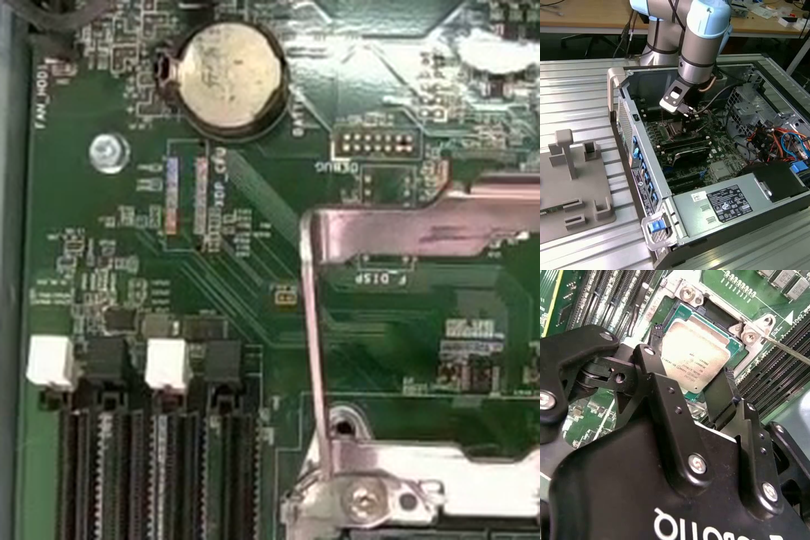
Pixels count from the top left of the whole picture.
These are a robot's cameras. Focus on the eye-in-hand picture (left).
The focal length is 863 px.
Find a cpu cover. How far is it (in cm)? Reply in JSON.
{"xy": [535, 217], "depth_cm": 16.3}
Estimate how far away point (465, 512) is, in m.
0.158
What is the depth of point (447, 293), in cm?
16.4
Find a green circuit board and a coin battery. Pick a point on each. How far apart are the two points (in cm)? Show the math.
Green circuit board: at (426, 117), depth ≈ 16.5 cm
Coin battery: at (237, 76), depth ≈ 16.0 cm
Difference across the image ≈ 3.6 cm
Depth difference = 16.5 − 16.0 = 0.5 cm
Distance = √(difference across the image² + depth difference²) = √(3.6² + 0.5²) = 3.6 cm
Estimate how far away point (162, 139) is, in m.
0.166
